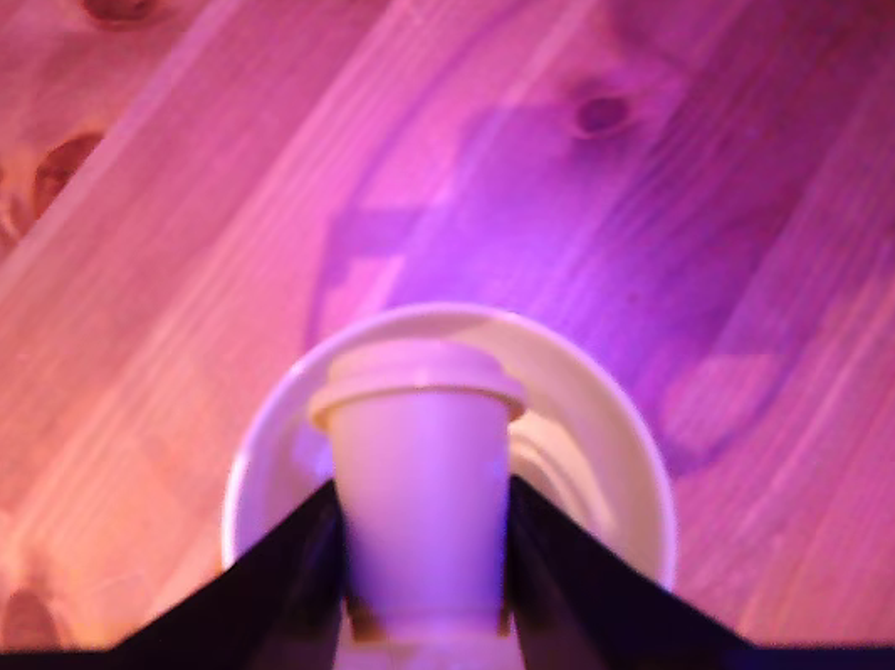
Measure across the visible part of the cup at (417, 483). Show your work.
True size ≈ 4.4 cm
Opposite edges: (417, 340), (417, 640)
Size in pixels = 640 − 340 = 300 px
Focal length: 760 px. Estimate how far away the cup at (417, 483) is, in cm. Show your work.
Distance = focal length × true size / size in pixels = 760 × 4.4 / 300 = 11.1 cm
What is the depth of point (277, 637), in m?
0.089
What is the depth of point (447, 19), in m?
0.240
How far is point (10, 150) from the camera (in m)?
0.230
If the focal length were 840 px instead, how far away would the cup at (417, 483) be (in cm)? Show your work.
Distance = focal length × true size / size in pixels = 840 × 4.4 / 300 = 12.3 cm
